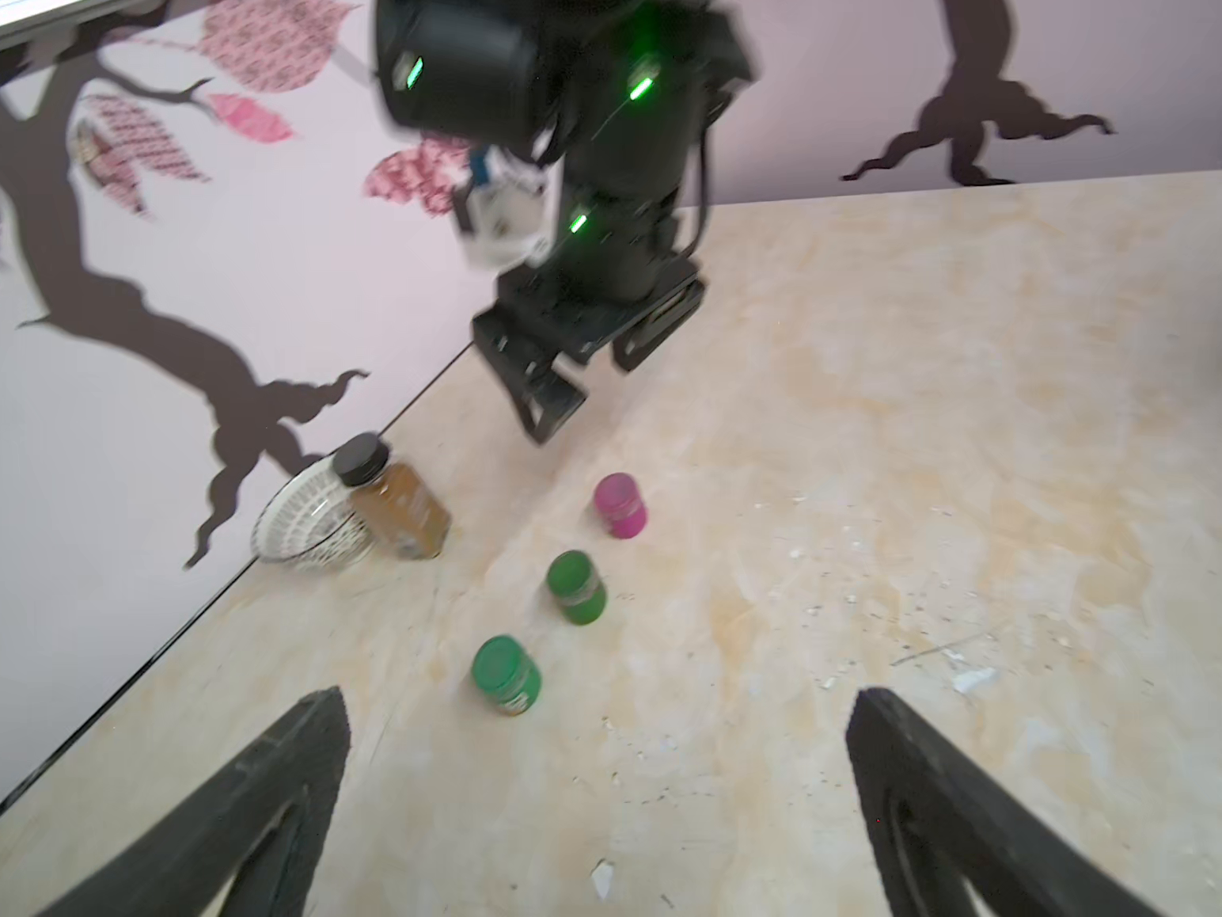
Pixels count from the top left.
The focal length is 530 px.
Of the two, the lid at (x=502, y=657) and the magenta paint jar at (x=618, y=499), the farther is the magenta paint jar.
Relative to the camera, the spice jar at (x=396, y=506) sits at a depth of 41 centimetres.
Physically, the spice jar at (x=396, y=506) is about 11 centimetres in length.
